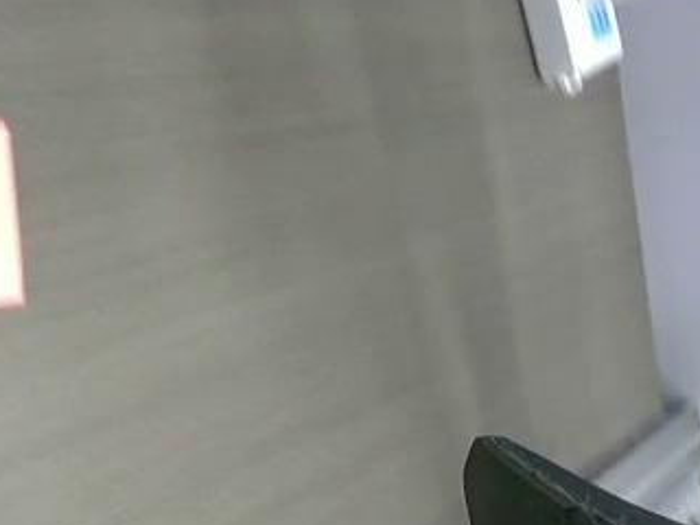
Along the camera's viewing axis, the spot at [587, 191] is 27.5 inches out.
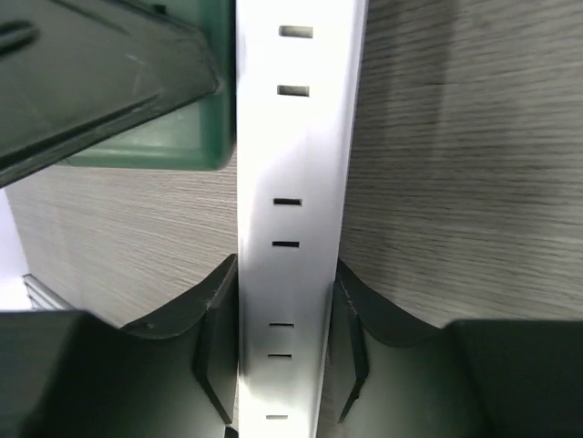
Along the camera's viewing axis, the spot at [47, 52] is 2.8 inches out.
